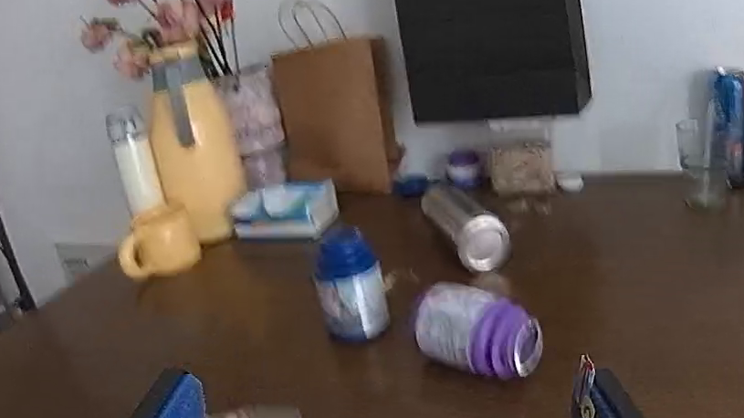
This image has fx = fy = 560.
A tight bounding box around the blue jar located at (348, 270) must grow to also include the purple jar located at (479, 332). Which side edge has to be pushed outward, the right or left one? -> Right
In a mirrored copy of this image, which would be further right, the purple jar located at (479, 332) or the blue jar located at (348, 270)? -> The blue jar
